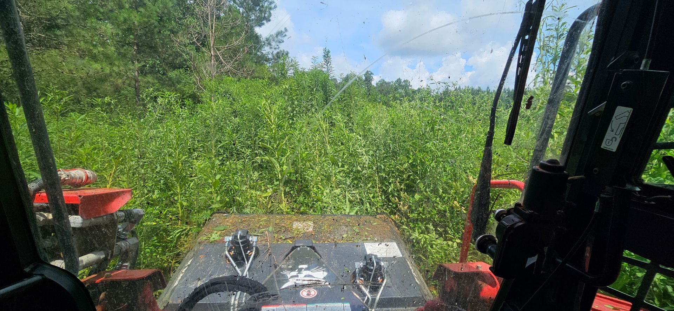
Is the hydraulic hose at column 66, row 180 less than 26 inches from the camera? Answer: No.
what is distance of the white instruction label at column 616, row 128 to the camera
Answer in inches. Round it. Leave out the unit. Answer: 32
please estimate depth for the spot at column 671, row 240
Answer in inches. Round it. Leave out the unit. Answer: 34
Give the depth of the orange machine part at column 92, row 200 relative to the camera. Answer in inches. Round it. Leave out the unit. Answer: 45
